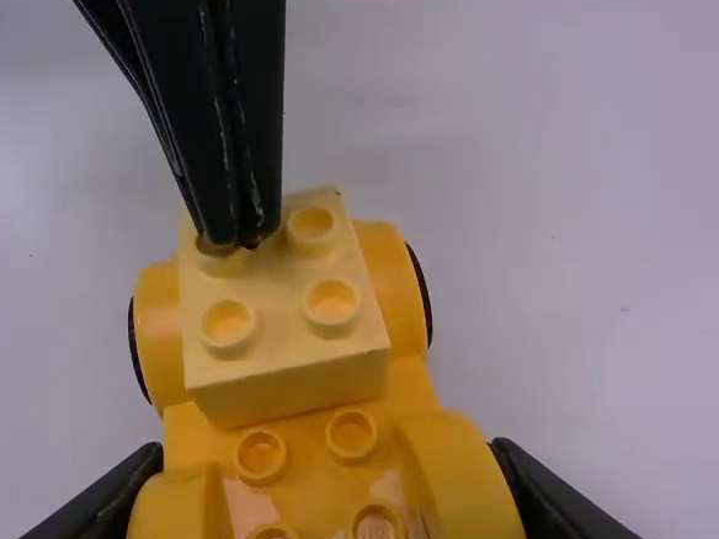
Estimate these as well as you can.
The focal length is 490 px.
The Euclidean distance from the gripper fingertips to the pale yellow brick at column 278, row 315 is 35 mm.
